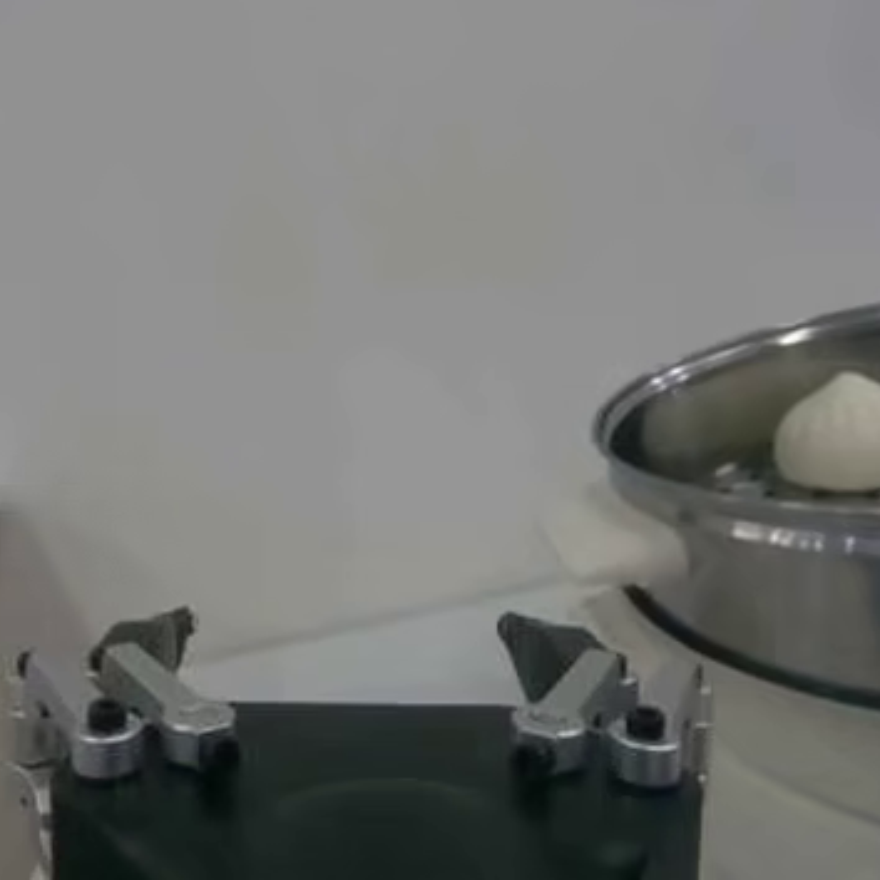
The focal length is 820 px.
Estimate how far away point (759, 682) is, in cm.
30.8
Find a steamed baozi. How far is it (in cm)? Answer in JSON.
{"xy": [856, 433], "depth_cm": 42.5}
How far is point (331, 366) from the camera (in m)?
0.688
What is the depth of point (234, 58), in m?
0.646
